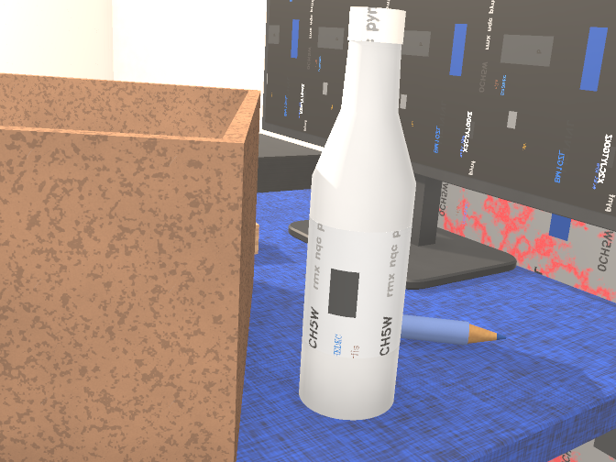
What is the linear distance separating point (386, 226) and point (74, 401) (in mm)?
175

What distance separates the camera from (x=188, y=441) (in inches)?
12.05

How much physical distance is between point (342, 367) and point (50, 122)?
330 millimetres

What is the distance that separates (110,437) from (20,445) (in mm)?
39

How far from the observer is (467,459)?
0.356m

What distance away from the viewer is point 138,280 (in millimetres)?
284

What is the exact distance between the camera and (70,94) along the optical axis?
21.38 inches

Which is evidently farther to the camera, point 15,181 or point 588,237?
point 588,237

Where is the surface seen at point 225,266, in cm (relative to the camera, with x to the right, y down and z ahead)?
(-3.5, 1.5, 28.4)

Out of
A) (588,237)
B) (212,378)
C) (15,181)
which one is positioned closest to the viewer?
(15,181)

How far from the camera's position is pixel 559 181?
534mm

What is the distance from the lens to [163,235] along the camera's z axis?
0.279 m

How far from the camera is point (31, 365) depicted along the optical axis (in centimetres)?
29.2

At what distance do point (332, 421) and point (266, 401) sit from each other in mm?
44

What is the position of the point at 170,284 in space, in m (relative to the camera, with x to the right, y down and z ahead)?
(-0.058, 0.023, 0.285)

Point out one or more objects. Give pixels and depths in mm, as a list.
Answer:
- marker (445,331): 486 mm
- bottle (359,233): 356 mm
- monitor (524,109): 556 mm

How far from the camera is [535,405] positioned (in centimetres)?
41.2
